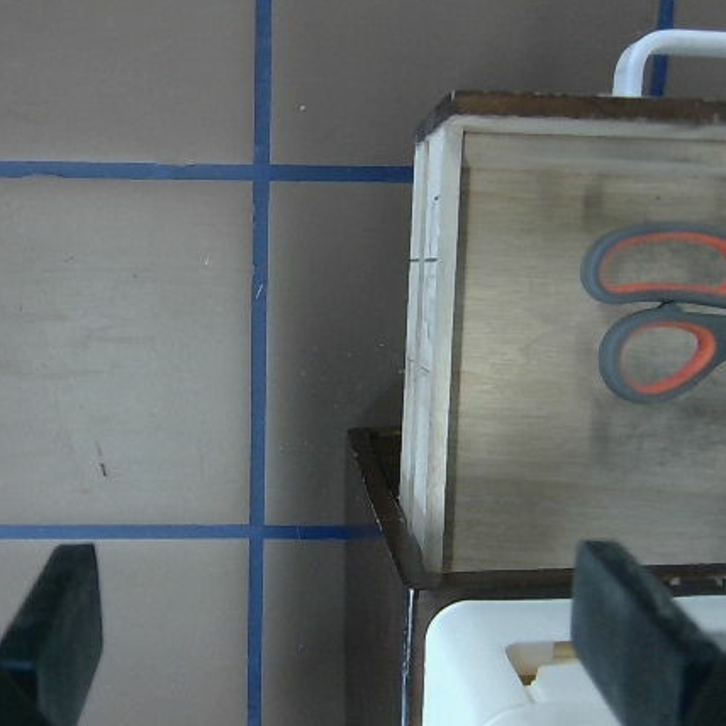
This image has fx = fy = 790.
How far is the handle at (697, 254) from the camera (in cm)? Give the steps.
Physical span: about 3.7 cm
Endpoints: (693, 303), (700, 227)
Span in the image = sqrt((700 - 693)^2 + (303 - 227)^2) = 76 px
Distance from the camera = focal length * physical span / span in the image = 790 * 3.7 / 76 = 38.5 cm
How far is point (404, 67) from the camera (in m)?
0.474
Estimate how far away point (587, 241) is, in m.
0.383
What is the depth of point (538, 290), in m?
0.385
